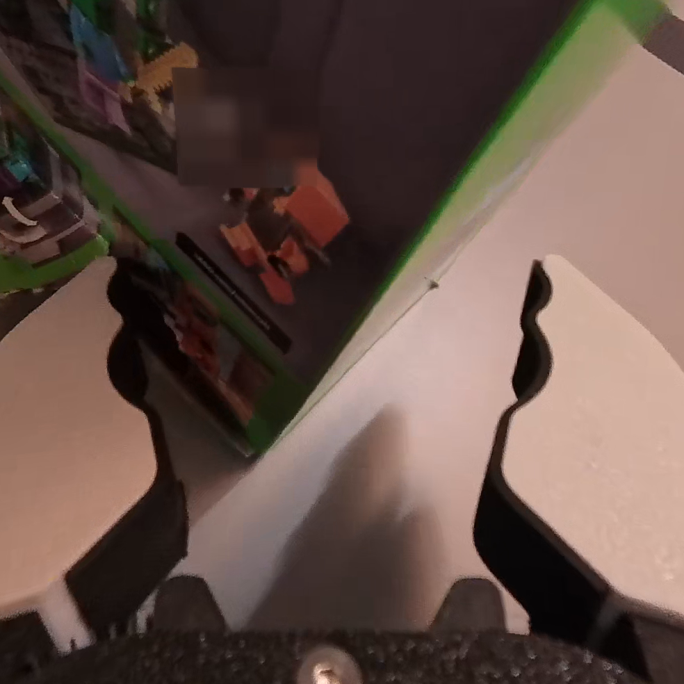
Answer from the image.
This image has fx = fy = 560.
Where along the depth axis is the spot at x=603, y=346, counting from the camera? (in centimeters) Number only. Answer: 9.6
How far into the scene is the spot at x=199, y=536, counting from the camera? (in centimeters) Number only. Answer: 15.3
How much distance lies between the spot at x=291, y=524 and the spot at x=537, y=371, point to point? (in centimeters) Number only. Answer: 9.2
I'd like to know the distance between the spot at x=603, y=346 and the spot at x=247, y=7. (in centimeters) Number only. Answer: 7.6
Which object, the spot at x=118, y=340 or the spot at x=247, y=7, has more distance to the camera? Answer: spot at x=118, y=340
closest to cam between the spot at x=457, y=368 and the spot at x=291, y=524? Answer: spot at x=291, y=524
The spot at x=537, y=371 is less than 22 cm from camera, true? Answer: Yes.
Give the 3D distance separating the spot at x=199, y=536 and the spot at x=118, y=340. (in centimeters) Number only. Answer: 7.7
